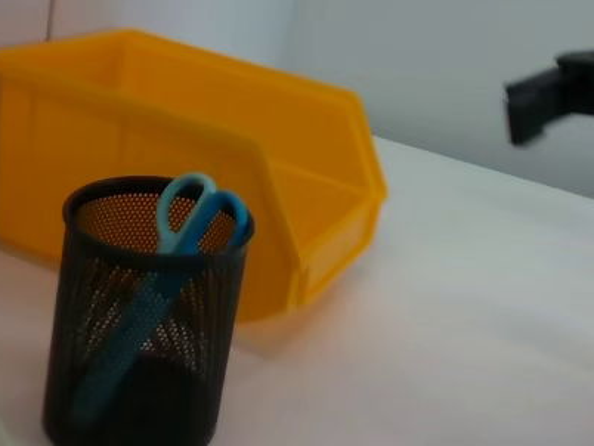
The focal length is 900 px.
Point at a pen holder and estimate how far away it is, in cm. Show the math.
Location: (145, 327)
Edges: (57, 305), (232, 323)
Apparent size = sqrt((232 - 57)**2 + (323 - 305)**2) = 176 px
Physical size ~ 7.4 cm
Depth = focal length * physical size / apparent size = 900 * 7.4 / 176 = 37.8 cm
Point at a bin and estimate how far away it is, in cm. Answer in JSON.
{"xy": [214, 151], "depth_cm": 47.8}
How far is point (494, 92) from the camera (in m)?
0.914
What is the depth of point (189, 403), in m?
0.390
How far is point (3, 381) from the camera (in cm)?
43.0
